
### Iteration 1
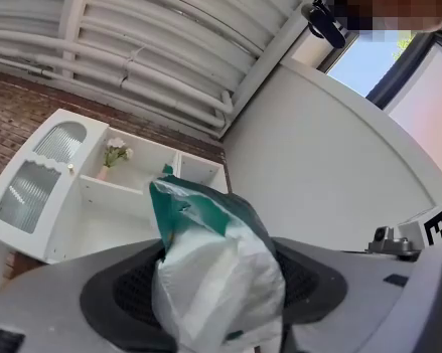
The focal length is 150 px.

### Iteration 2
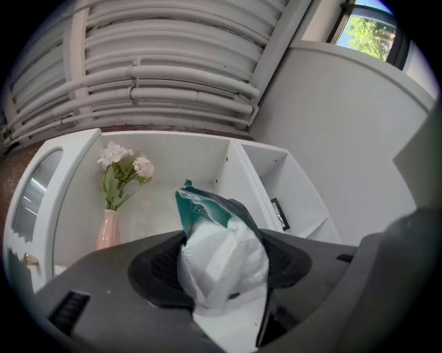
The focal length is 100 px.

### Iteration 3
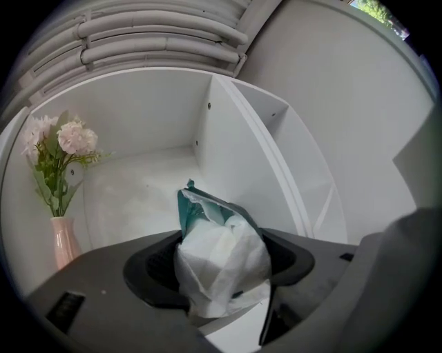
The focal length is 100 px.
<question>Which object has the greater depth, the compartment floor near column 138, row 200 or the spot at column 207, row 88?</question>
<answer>the compartment floor near column 138, row 200</answer>
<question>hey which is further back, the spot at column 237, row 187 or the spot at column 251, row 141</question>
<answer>the spot at column 237, row 187</answer>
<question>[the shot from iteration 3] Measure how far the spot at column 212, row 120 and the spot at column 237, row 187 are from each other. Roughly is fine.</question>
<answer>139 mm</answer>
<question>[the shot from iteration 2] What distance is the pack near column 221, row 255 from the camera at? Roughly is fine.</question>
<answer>60 mm</answer>
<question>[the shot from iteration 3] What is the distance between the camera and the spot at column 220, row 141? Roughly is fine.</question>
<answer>185 mm</answer>
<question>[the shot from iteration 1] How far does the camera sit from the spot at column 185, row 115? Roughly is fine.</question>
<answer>1315 mm</answer>
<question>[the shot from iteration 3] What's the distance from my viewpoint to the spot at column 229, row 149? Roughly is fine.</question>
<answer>170 mm</answer>
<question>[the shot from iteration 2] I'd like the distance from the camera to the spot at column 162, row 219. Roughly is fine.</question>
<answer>325 mm</answer>
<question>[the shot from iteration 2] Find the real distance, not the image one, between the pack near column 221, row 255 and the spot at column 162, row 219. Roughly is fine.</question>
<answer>349 mm</answer>
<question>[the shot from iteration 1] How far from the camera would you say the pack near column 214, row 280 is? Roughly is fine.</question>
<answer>81 mm</answer>
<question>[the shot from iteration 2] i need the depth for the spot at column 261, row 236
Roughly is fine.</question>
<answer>74 mm</answer>
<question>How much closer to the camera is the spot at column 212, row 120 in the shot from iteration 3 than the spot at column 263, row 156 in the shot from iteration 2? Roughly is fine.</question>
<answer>198 mm</answer>
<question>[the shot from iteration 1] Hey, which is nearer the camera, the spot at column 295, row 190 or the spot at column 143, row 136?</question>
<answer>the spot at column 295, row 190</answer>
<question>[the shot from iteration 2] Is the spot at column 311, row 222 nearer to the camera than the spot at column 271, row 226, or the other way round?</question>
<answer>the spot at column 271, row 226</answer>
